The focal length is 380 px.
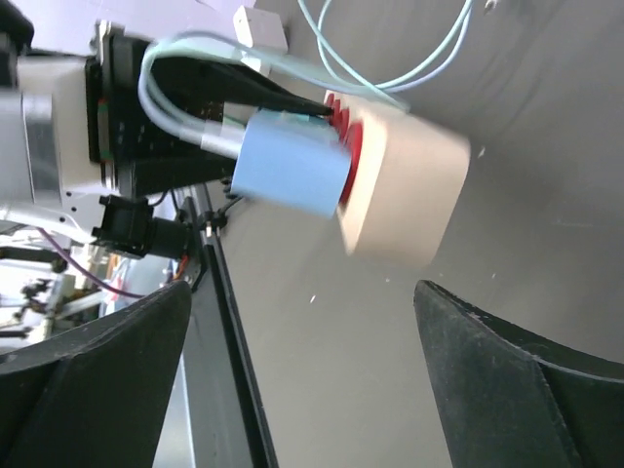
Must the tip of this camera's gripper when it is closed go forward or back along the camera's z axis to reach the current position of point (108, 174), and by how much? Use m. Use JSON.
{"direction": "forward", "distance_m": 0.050}

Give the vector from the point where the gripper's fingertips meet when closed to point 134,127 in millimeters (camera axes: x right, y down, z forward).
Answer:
(-88, -77, 46)

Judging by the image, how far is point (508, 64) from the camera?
236mm

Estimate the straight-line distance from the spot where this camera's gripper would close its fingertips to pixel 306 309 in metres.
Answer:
0.208

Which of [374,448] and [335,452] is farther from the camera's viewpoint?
[335,452]

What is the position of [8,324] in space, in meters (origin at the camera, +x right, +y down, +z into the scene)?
(-2.240, 0.641, 2.785)

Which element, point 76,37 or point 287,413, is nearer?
point 287,413

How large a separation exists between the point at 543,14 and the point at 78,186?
0.278 metres

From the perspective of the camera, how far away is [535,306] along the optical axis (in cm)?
19.5

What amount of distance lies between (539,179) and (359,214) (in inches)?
4.85

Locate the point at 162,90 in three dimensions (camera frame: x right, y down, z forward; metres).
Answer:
(-0.075, -0.073, 0.189)

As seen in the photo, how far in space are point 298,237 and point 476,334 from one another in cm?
29.6

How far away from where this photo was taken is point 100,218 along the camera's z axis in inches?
20.55

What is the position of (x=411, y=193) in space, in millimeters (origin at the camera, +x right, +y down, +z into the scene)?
(36, -16, 138)

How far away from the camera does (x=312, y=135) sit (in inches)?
6.43

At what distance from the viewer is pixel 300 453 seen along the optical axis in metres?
0.315

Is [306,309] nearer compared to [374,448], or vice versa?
[374,448]

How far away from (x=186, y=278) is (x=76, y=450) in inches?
20.70

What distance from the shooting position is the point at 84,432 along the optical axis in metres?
0.079

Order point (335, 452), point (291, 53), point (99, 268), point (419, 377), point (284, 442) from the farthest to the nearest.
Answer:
point (99, 268), point (291, 53), point (284, 442), point (335, 452), point (419, 377)

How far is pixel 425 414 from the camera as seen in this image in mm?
232

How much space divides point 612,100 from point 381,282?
6.72 inches

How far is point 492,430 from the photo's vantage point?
3.49 inches

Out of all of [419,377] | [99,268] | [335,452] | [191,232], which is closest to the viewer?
[419,377]

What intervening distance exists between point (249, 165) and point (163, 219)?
0.492 metres

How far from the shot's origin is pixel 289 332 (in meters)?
0.367

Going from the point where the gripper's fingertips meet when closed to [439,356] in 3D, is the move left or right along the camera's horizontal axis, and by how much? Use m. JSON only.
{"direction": "right", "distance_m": 0.046}
